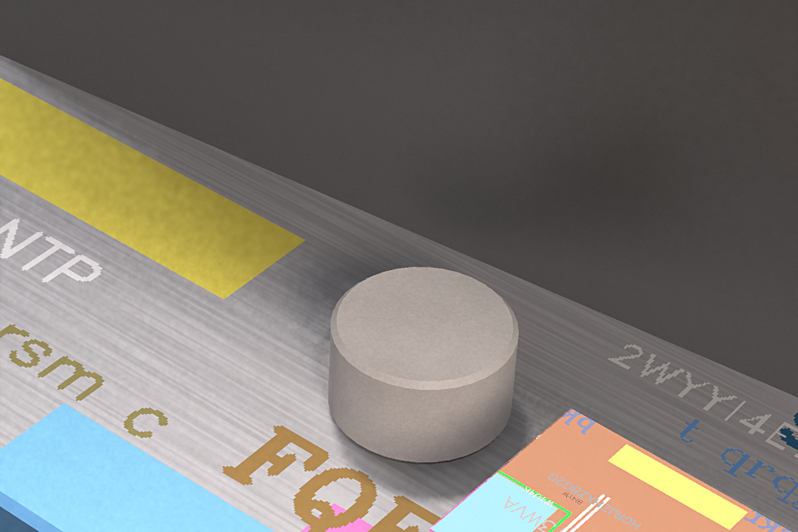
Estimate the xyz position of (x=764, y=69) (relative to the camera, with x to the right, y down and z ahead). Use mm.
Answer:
(79, -42, 506)

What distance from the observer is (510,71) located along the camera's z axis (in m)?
0.546

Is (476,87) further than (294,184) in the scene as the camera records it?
No

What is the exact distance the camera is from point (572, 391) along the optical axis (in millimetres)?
548

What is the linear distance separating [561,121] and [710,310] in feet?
0.186

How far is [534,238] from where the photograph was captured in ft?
1.870

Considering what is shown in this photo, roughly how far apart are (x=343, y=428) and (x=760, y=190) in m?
0.108

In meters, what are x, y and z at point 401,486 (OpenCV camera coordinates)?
(0.001, 0.049, 0.520)

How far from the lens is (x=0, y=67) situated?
64.1 cm

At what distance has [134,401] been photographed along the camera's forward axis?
539 millimetres

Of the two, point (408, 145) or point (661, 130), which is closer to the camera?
point (661, 130)

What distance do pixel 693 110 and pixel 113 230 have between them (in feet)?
0.505

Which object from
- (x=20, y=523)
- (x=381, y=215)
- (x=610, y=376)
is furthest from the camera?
(x=381, y=215)

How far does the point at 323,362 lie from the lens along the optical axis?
1.811 feet

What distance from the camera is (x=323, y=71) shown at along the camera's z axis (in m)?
0.580

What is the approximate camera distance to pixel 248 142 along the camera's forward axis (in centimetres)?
60.9

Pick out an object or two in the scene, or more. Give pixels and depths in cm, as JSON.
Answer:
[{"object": "cylinder", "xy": [421, 364], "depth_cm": 51.6}]

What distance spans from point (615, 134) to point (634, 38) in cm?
2.7
